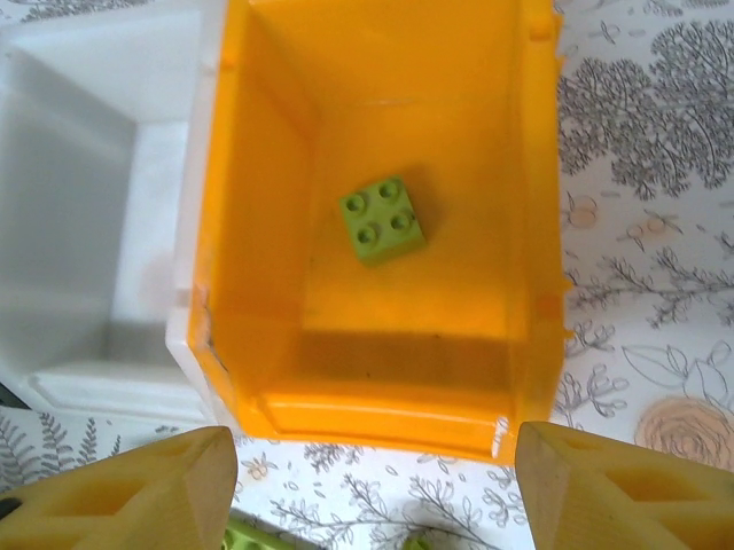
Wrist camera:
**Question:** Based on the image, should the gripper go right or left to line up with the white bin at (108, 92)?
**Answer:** Left

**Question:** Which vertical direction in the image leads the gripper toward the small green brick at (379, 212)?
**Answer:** Up

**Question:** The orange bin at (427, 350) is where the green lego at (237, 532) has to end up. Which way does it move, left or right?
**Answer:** Right

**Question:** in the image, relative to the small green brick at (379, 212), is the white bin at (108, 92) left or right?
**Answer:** Left

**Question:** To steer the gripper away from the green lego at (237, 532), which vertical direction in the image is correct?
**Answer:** Up

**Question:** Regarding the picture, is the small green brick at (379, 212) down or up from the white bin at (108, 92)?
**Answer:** Down

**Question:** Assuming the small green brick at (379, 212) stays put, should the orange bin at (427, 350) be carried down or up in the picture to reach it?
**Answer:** Up

